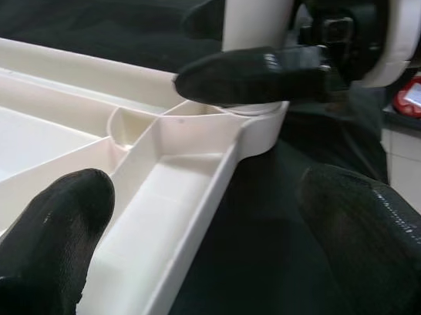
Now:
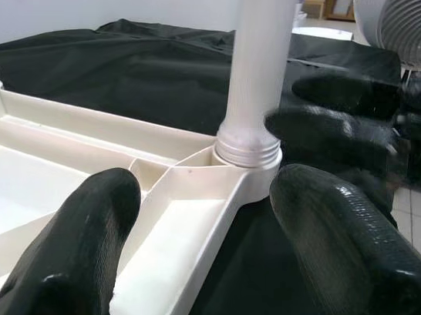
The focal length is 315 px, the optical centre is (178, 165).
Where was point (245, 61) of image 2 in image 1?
out of view
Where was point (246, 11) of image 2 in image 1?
out of view
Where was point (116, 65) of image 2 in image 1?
out of view
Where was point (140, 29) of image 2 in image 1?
out of view
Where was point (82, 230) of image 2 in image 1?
on the gripper
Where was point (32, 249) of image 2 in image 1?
on the gripper
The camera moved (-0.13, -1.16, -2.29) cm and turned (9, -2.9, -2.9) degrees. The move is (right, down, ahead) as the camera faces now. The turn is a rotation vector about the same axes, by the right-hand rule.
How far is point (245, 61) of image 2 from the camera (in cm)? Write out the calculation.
In image 1: out of view, so can't triangulate
Estimated depth ≈ 21.4 cm
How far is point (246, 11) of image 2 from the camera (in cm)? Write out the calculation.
In image 1: out of view, so can't triangulate
Estimated depth ≈ 19.9 cm
